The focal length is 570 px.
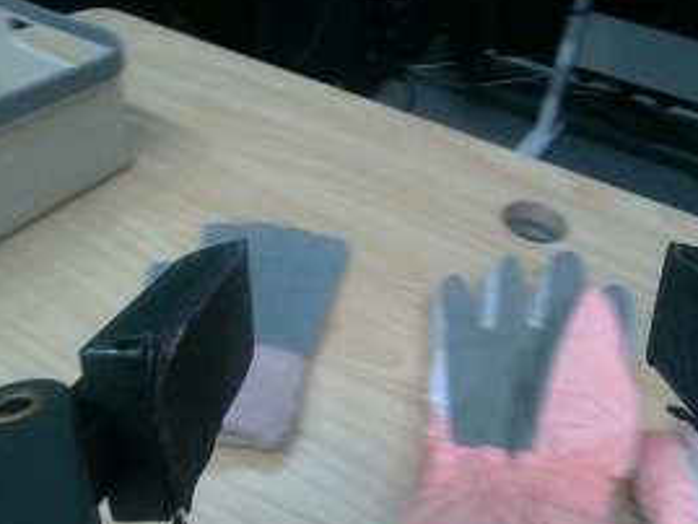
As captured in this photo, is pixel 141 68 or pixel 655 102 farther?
pixel 655 102

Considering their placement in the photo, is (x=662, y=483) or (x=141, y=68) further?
(x=141, y=68)

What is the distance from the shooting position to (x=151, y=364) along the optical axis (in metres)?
0.064

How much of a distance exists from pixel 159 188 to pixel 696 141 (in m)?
1.847

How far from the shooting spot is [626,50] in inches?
56.68

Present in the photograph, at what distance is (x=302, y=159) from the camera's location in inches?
17.76

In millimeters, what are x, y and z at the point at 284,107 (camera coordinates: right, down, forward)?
(-57, -139, 510)

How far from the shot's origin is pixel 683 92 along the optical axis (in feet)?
4.640

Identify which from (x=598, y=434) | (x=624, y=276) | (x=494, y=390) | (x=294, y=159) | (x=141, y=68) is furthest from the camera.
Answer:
(x=141, y=68)

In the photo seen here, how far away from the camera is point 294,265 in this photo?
347 mm

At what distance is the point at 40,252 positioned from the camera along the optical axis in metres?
0.359

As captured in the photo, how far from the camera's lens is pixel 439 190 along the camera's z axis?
16.93 inches

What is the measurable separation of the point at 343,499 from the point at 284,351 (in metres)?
0.078

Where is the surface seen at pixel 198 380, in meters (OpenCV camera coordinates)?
(-0.019, 0.015, 0.075)

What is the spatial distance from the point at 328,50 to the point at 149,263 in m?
1.405

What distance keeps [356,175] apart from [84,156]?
0.189m

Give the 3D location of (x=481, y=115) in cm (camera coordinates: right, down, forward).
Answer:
(42.8, -47.3, 177.9)

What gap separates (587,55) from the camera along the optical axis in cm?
150.4

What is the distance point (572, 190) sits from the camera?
44.0cm

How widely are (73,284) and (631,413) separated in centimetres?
30.6

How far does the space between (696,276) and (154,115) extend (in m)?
0.476

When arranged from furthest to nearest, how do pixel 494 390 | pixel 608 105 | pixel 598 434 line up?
pixel 608 105, pixel 494 390, pixel 598 434
